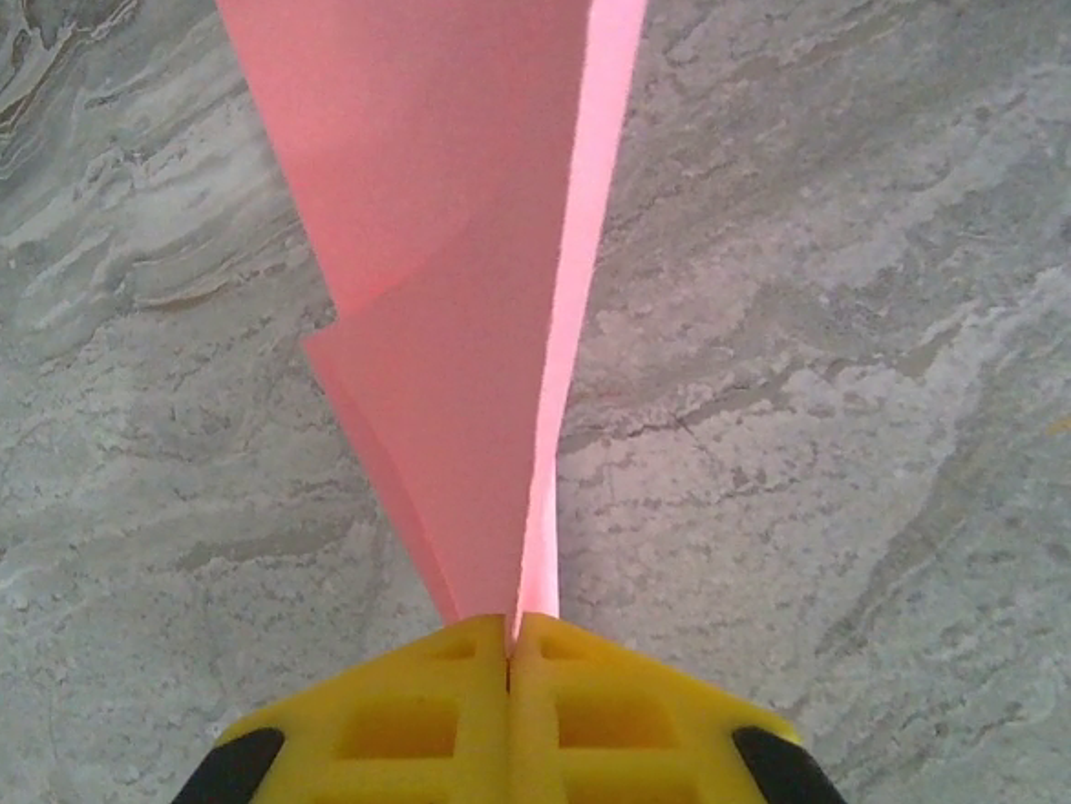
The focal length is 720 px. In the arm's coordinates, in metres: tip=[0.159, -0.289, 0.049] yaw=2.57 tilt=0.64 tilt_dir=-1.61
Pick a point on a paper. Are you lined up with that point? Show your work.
Paper: pixel (439, 90)
Going straight down, the gripper lands at: (575, 606)
Error right in the image: about -0.021 m
Error up in the image: about 0.094 m
Image right, in the arm's axes = (cos(yaw), sin(yaw)) = (cos(2.57), sin(2.57)) = (-0.841, 0.541)
Image up, in the arm's axes = (-sin(yaw), cos(yaw)) = (-0.541, -0.841)
Move = error right * image right + error up * image up = -0.021 * (-0.841, 0.541) + 0.094 * (-0.541, -0.841) = (-0.033, -0.090) m
New position = tip + move = (0.159, -0.289) + (-0.033, -0.090) = (0.126, -0.379) m
Length of the move = sqrt((-0.033)^2 + (-0.090)^2) = 0.096 m
Lined up (within 0.02 m)? 0.096 >= 0.02, so no
